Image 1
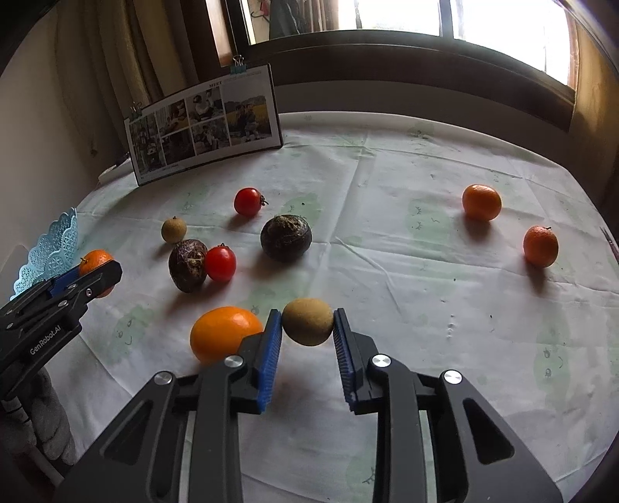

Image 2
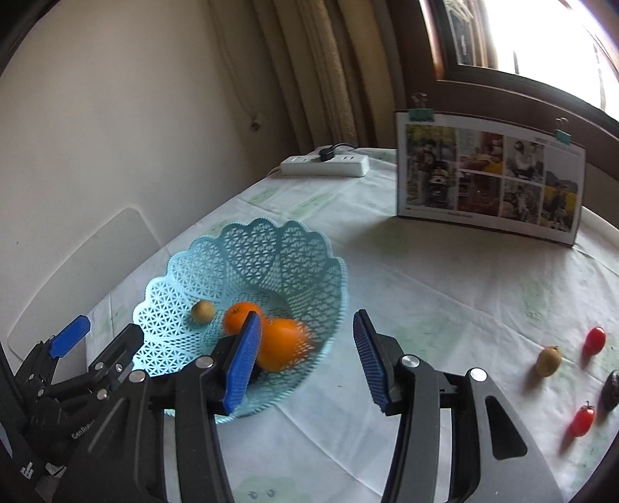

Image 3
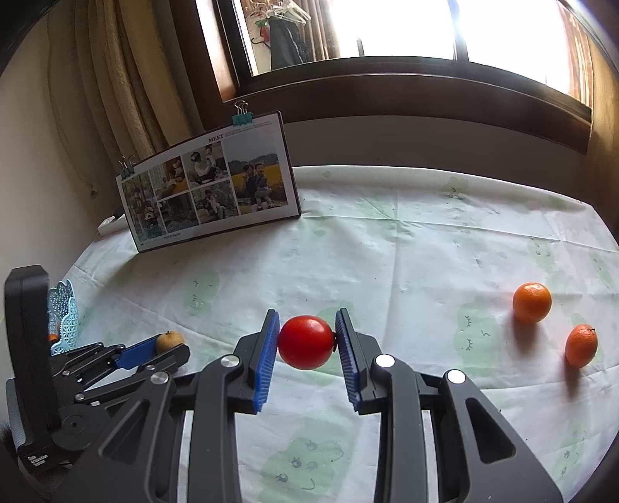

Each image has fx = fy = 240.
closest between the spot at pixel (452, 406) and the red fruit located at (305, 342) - the spot at pixel (452, 406)
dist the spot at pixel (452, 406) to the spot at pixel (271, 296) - 190 mm
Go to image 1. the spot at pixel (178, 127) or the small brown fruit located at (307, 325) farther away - the spot at pixel (178, 127)
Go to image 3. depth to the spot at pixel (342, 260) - 239 mm
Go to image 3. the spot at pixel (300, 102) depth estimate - 558 mm
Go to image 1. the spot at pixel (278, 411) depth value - 111 mm
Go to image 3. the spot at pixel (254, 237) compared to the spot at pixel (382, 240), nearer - the spot at pixel (382, 240)
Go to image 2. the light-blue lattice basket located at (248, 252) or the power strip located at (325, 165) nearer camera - the light-blue lattice basket
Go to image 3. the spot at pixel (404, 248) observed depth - 232 mm
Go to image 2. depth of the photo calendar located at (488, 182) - 222 mm
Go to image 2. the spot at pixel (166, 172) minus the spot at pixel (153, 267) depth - 228 mm
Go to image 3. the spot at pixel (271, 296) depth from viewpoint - 223 mm
